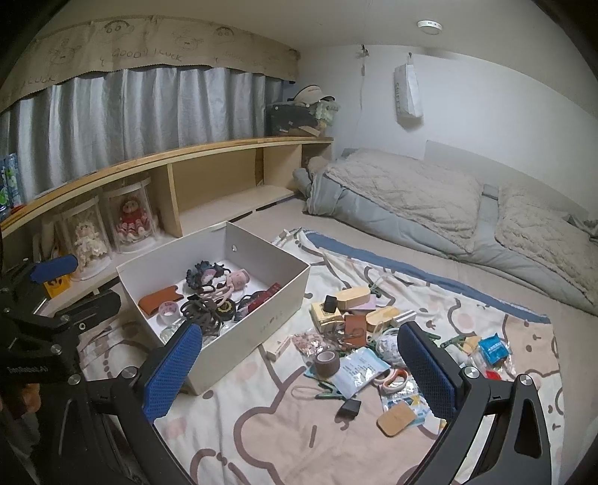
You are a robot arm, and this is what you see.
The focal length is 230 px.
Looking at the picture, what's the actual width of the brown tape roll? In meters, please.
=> 0.041 meters
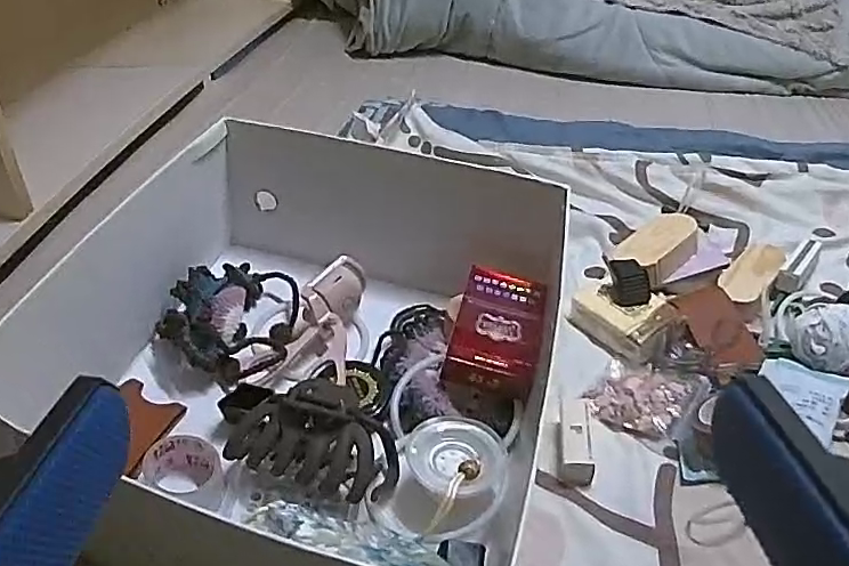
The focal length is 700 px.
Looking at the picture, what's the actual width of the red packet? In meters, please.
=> 0.058 meters
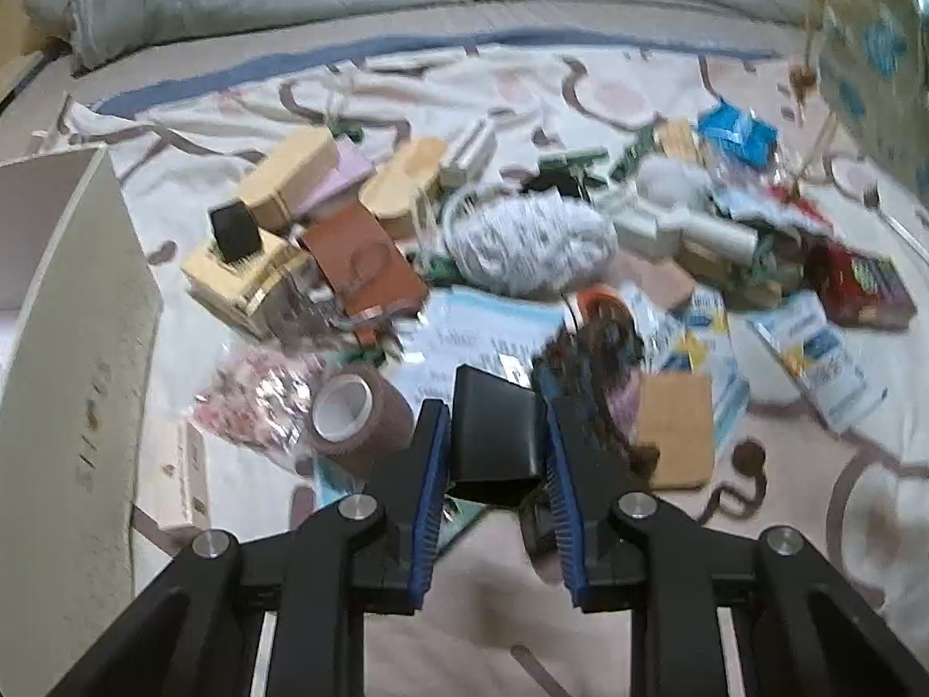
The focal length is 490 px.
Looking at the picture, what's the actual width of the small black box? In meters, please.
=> 0.021 meters
